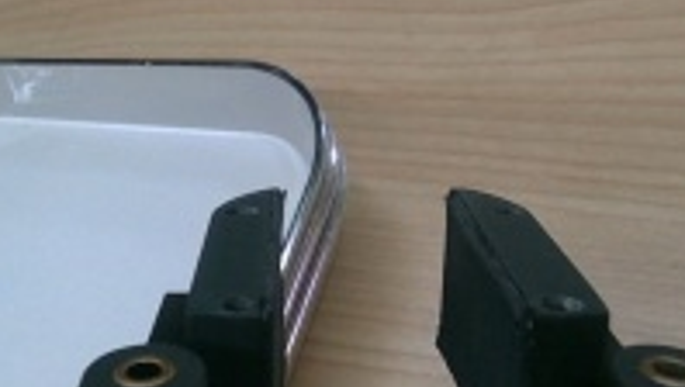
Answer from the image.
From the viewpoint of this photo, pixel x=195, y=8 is 9.8 in away.
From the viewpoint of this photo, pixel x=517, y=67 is 7.5 in away.
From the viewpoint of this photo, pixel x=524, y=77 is 7.5 in away.
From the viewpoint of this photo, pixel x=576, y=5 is 7.7 in away.
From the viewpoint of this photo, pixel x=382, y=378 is 6.2 in away.
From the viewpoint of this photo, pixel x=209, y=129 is 8.0 in away.
